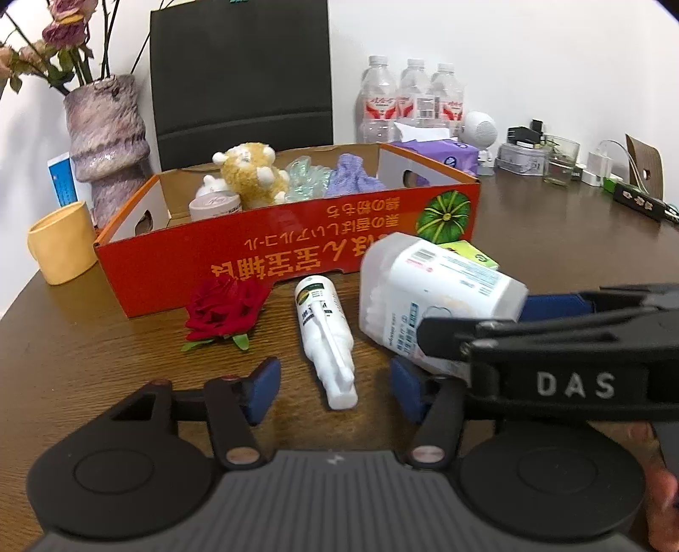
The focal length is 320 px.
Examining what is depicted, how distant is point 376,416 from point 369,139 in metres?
0.493

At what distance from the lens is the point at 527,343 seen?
0.239 feet

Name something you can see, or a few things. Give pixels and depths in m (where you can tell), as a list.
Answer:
- red cardboard box [297, 250]: 0.239 m
- plush toy [251, 170]: 0.282 m
- white spray bottle [326, 339]: 0.160 m
- yellow mug [63, 241]
- clear cotton swab jar [433, 293]

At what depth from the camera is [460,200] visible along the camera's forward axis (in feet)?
0.843

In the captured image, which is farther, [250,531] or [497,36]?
[497,36]

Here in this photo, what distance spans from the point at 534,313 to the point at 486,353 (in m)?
0.100

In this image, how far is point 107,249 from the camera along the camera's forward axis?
0.187 m

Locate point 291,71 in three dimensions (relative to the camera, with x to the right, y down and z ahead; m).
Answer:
(-0.062, -0.292, 0.359)

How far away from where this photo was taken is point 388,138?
50.3 cm

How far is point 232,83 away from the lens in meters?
0.348

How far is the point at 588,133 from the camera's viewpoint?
2.228ft

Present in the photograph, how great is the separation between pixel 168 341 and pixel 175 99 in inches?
13.14

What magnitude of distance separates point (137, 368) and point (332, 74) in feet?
1.770

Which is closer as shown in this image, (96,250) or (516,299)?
(516,299)

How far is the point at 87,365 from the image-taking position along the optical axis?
0.179 meters

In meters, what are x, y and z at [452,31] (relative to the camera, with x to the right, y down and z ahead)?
(0.238, -0.523, 0.466)

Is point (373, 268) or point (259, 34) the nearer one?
point (373, 268)

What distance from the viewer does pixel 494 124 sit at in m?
0.531
